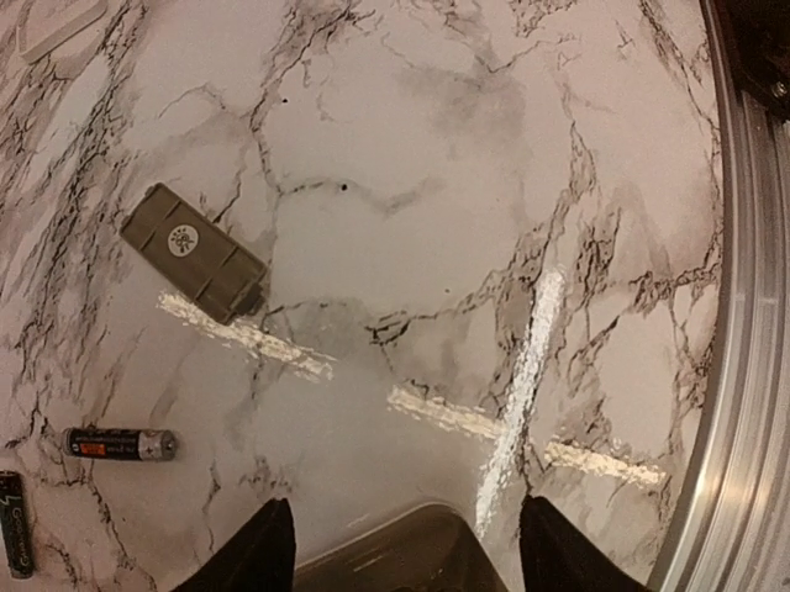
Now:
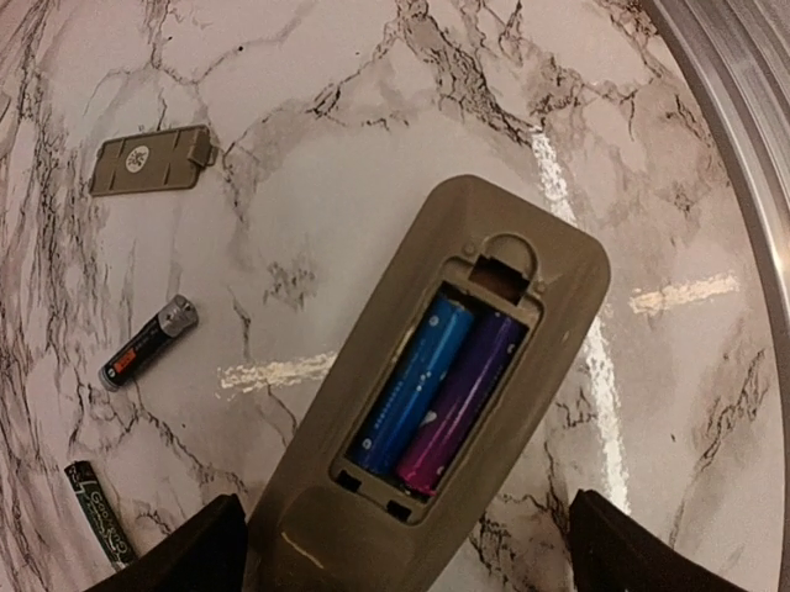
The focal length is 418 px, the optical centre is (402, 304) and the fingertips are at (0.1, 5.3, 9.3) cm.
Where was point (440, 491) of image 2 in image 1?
out of view
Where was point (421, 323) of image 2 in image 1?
out of view
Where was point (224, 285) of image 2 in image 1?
[209, 443]
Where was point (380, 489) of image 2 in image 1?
out of view
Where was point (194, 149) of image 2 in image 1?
[241, 300]
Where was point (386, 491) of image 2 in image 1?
out of view
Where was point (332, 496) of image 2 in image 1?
out of view
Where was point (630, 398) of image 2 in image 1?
out of view
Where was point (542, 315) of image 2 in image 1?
out of view
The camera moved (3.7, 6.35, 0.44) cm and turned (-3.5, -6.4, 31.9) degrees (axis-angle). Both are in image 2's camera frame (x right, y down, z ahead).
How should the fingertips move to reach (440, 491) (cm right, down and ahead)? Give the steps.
Match in image 1: out of view, so can't triangulate
Estimated depth ≈ 8.5 cm
Right of the camera ≈ 0.8 cm
Down from the camera ≈ 4.1 cm
Offset = (right, down, depth) - fingertips = (0.8, 4.1, 8.5) - (0.1, 5.3, 9.3) = (0.7, -1.2, -0.8) cm
Would the fingertips close on that exact spot? maybe
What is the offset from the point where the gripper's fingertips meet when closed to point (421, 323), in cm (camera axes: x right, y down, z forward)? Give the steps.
Match in image 1: out of view, so can't triangulate
Estimated depth ≈ 9.0 cm
Right of the camera = (x - centre x) * depth / focal length = (421 - 402) * 9.0 / 418 = 0.4 cm
Down from the camera = (y - centre y) * depth / focal length = (323 - 304) * 9.0 / 418 = 0.4 cm
Offset = (right, down, depth) - fingertips = (0.4, 0.4, 9.0) - (0.1, 5.3, 9.3) = (0.3, -4.9, -0.3) cm
Would the fingertips close on that exact spot? no
